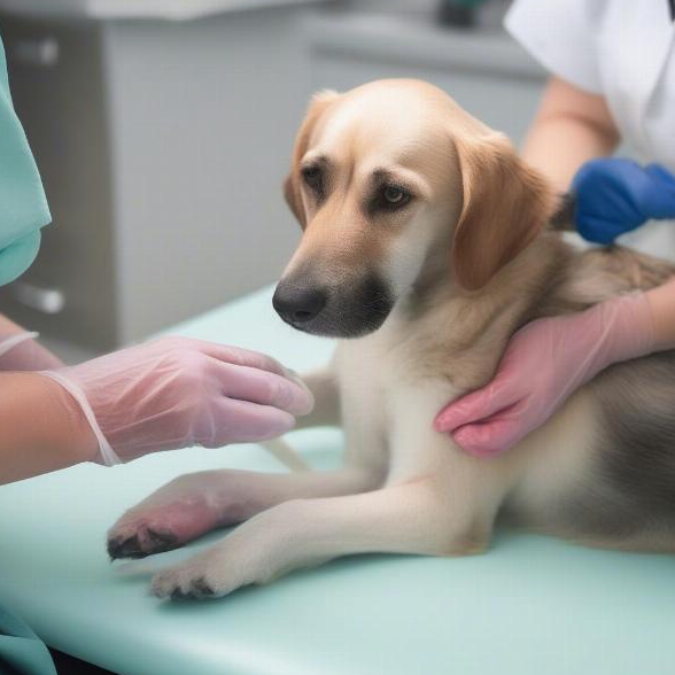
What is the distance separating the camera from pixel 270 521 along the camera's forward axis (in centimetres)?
88

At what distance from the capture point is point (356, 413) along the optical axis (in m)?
1.04

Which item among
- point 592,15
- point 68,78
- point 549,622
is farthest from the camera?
point 68,78

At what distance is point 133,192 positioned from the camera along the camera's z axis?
2.20 metres

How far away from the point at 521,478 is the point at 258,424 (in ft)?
0.87

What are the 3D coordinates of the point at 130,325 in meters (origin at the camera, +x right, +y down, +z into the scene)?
(-0.43, -0.03, 2.28)

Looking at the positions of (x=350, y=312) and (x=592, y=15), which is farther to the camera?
(x=592, y=15)

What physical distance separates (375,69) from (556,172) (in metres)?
1.26

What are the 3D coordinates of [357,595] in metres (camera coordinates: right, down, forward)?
(0.02, 0.21, 0.88)

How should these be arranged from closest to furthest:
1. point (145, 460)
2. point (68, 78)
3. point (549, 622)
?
point (549, 622), point (145, 460), point (68, 78)

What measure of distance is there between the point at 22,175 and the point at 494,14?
1897 millimetres

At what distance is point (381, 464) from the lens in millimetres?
1039

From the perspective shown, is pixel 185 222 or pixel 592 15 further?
pixel 185 222

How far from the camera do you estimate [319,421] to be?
1.13 m

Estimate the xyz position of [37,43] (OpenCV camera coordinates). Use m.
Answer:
(-0.60, -0.59, 2.16)

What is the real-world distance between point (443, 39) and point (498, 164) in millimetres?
1414

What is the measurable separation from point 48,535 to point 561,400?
474mm

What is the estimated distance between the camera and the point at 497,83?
2.24 m

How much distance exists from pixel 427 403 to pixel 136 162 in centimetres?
137

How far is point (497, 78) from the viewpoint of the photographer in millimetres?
2240

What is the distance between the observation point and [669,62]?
3.96 ft

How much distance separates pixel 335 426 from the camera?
1.16 m
